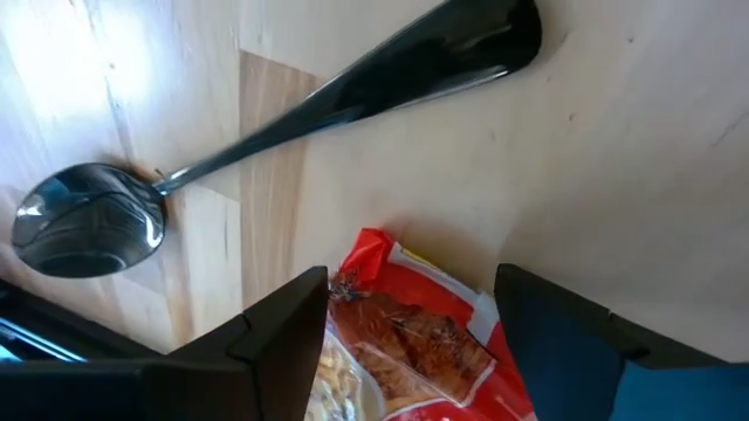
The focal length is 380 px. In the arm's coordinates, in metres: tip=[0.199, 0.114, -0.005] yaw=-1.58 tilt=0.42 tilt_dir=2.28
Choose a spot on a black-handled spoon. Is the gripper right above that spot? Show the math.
Black-handled spoon: pixel (314, 112)
Spot straight below the gripper: (414, 276)
Gap right in the image ≈ -0.030 m
Gap up in the image ≈ 0.044 m
Image right, in the arm's axes = (cos(yaw), sin(yaw)) = (cos(-1.58), sin(-1.58)) = (-0.009, -1.000)
Image up, in the arm's axes = (-sin(yaw), cos(yaw)) = (1.000, -0.009)
Move = gap right × image right + gap up × image up = -0.030 × (-0.009, -1.000) + 0.044 × (1.000, -0.009) = (0.044, 0.030) m
New position = tip + move = (0.199, 0.114) + (0.044, 0.030) = (0.243, 0.144) m
Distance to move = √(0.044² + 0.030²) = 0.053 m
Lined up (within 0.02 m)? 0.053 ≥ 0.02, so no
